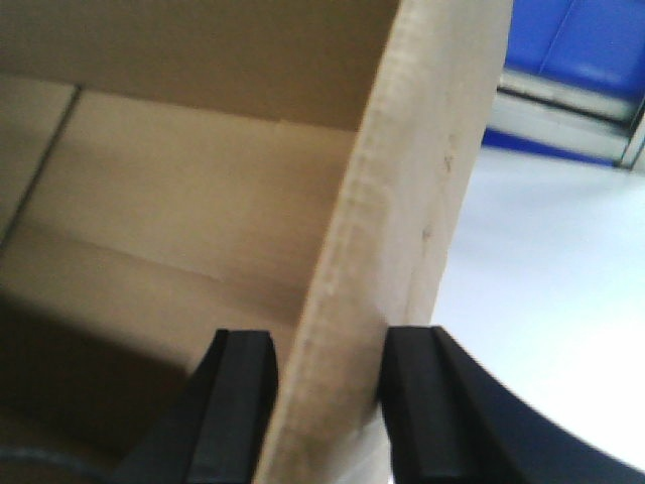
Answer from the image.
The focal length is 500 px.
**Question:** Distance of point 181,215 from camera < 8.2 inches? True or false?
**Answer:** false

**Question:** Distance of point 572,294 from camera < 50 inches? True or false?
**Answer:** true

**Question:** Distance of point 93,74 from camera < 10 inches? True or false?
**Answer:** false

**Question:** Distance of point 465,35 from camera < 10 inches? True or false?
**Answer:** true

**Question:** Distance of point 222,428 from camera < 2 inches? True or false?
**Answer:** false

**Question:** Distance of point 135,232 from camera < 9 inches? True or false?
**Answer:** false

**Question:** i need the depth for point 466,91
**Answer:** about 6 inches

